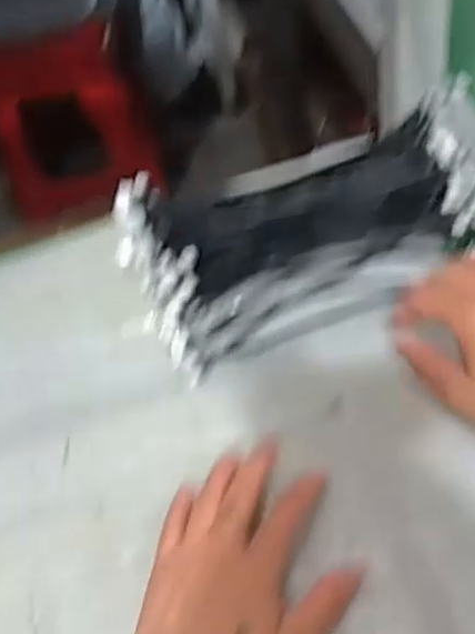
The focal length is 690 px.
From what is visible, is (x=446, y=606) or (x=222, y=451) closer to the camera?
(x=446, y=606)

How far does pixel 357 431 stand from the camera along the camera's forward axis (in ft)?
1.387

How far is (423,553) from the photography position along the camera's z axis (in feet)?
1.213

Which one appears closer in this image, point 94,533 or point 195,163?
point 94,533

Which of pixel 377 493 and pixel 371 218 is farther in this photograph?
pixel 371 218

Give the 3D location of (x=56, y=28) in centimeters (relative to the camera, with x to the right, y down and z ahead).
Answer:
(-35.5, -57.1, 150.6)

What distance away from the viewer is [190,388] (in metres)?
0.474

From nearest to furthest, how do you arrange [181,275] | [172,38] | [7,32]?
[181,275], [7,32], [172,38]

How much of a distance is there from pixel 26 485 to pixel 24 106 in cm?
130.2

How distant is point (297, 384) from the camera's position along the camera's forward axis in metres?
0.462

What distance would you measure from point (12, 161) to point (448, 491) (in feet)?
4.904

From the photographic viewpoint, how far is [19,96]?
1.583m

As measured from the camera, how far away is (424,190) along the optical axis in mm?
529

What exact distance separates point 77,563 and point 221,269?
0.752ft

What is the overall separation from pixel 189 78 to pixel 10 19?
66.9 cm

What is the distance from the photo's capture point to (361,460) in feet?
1.336

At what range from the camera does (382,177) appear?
53.7 cm

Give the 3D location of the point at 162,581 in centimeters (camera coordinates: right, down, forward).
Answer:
(-4.0, 14.3, 36.9)

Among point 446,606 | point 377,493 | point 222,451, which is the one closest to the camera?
point 446,606

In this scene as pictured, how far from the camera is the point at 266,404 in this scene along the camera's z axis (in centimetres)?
45.5

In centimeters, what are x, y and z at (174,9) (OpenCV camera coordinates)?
(-15.7, -80.6, 196.0)

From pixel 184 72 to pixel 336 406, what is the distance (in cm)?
179.1

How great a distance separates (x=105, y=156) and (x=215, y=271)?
1.189 metres
